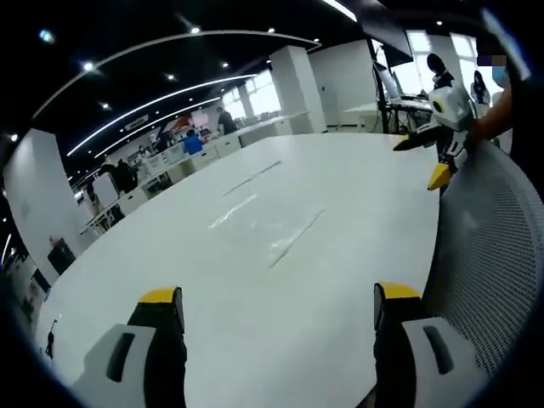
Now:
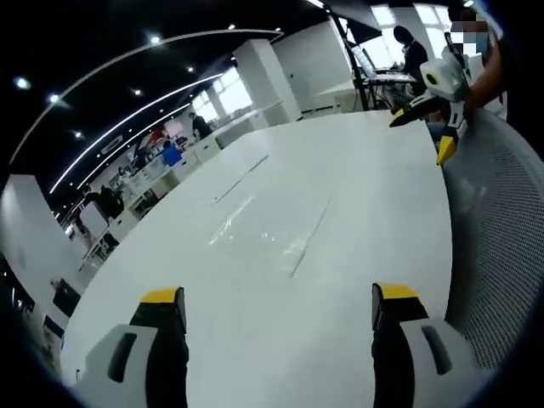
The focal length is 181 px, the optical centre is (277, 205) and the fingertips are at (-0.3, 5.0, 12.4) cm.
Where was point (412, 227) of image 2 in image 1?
[396, 242]
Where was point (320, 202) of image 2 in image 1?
[316, 208]
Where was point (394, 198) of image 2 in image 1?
[385, 215]
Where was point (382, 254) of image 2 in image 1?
[362, 261]
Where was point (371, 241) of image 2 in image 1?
[354, 249]
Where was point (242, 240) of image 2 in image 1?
[238, 230]
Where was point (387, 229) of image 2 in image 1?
[371, 241]
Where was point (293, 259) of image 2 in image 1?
[278, 253]
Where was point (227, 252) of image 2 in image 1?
[221, 239]
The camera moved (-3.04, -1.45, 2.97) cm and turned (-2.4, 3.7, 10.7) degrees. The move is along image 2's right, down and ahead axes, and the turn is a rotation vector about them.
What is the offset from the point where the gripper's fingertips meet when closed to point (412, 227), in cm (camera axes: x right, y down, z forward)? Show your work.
Match in image 1: (396, 242)
Lens distortion: too large to triangulate
Depth ≈ 21.6 cm
Right of the camera ≈ 20.5 cm
Down from the camera ≈ 3.4 cm
From the fingertips = (right, down, depth) - fingertips = (20.5, 3.4, 21.6) - (-0.3, 5.0, 12.4) = (20.8, -1.6, 9.2) cm
Would the fingertips close on that exact spot? no
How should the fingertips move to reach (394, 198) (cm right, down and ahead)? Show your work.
Match in image 1: (385, 215)
Lens distortion: too large to triangulate
Depth ≈ 27.4 cm
Right of the camera ≈ 21.0 cm
Down from the camera ≈ -1.2 cm
From the fingertips = (right, down, depth) - fingertips = (21.0, -1.2, 27.4) - (-0.3, 5.0, 12.4) = (21.3, -6.2, 15.0) cm
Would the fingertips close on that exact spot? no
